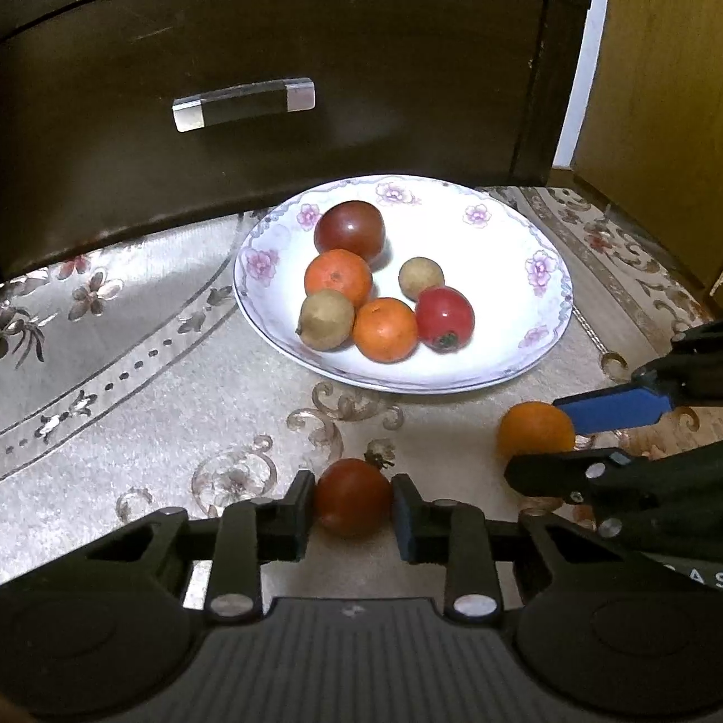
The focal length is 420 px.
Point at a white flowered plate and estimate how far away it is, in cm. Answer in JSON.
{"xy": [492, 254], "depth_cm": 24.1}
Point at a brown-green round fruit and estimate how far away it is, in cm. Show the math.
Location: (325, 315)
Opposite edges: (319, 350), (332, 290)
Size in pixels = sqrt((332 - 319)**2 + (350 - 290)**2) = 61 px
True size ~ 2.8 cm
Depth = focal length * true size / size in pixels = 420 * 2.8 / 61 = 19.3 cm
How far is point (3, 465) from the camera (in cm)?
16.1
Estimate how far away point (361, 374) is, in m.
0.182
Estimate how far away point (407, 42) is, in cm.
20.7
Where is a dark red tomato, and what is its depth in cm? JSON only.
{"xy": [353, 227], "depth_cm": 21.1}
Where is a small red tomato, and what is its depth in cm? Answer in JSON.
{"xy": [446, 317], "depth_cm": 18.6}
